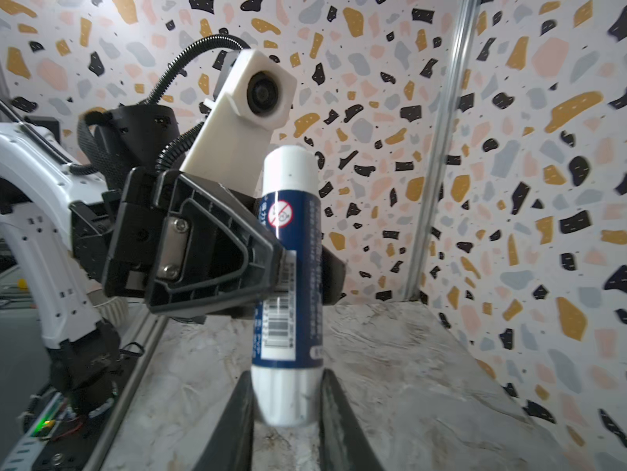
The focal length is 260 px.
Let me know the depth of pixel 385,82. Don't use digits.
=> twenty-seven inches
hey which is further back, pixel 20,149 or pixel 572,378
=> pixel 572,378
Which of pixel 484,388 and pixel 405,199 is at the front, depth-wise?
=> pixel 484,388
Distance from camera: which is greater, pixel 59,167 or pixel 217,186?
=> pixel 59,167
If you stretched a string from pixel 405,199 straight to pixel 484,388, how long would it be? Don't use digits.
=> eighteen inches
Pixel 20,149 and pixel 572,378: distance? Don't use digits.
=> thirty-two inches
